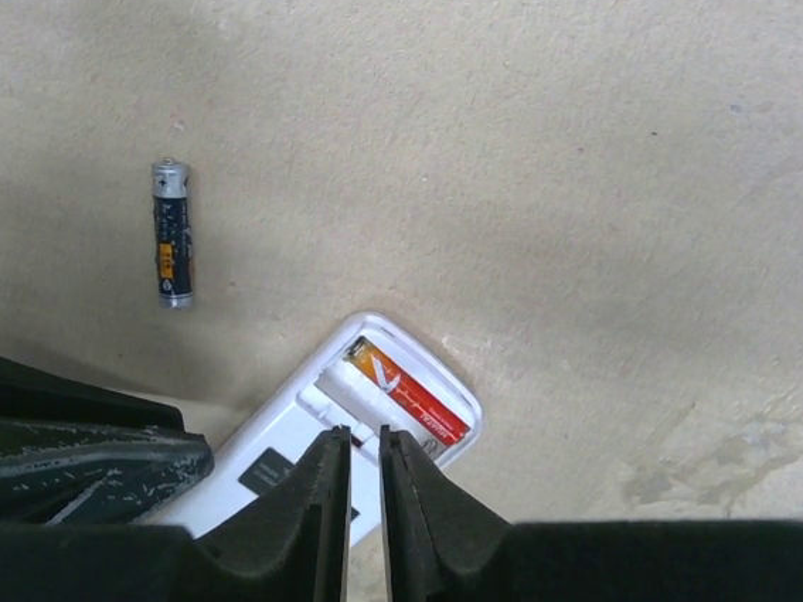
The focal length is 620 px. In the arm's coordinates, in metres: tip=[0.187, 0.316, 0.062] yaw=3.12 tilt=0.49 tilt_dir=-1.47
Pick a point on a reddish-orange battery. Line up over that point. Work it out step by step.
Reddish-orange battery: at (368, 359)
Where the gripper would land: (374, 380)
Gap right in the image: about -0.002 m
Gap up in the image: about 0.005 m
Image right, in the arm's axes = (cos(yaw), sin(yaw)) = (cos(3.12), sin(3.12)) = (-1.000, 0.022)
Image up, in the arm's axes = (-sin(yaw), cos(yaw)) = (-0.022, -1.000)
Move = gap right * image right + gap up * image up = -0.002 * (-1.000, 0.022) + 0.005 * (-0.022, -1.000) = (0.002, -0.005) m
Target = tip + move = (0.187, 0.316) + (0.002, -0.005) = (0.189, 0.311) m
Distance to move = sqrt(0.002^2 + (-0.005)^2) = 0.005 m
Lined up already (within 0.02 m)? 0.005 < 0.02, so yes
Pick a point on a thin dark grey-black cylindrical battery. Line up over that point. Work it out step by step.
Thin dark grey-black cylindrical battery: at (173, 221)
Where the gripper would land: (374, 380)
Gap right in the image: about -0.057 m
Gap up in the image: about 0.045 m
Image right, in the arm's axes = (cos(yaw), sin(yaw)) = (cos(3.12), sin(3.12)) = (-1.000, 0.022)
Image up, in the arm's axes = (-sin(yaw), cos(yaw)) = (-0.022, -1.000)
Move = gap right * image right + gap up * image up = -0.057 * (-1.000, 0.022) + 0.045 * (-0.022, -1.000) = (0.056, -0.046) m
Target = tip + move = (0.187, 0.316) + (0.056, -0.046) = (0.243, 0.270) m
Distance to move = sqrt(0.056^2 + (-0.046)^2) = 0.072 m
Lined up already (within 0.02 m)? 0.072 >= 0.02, so no
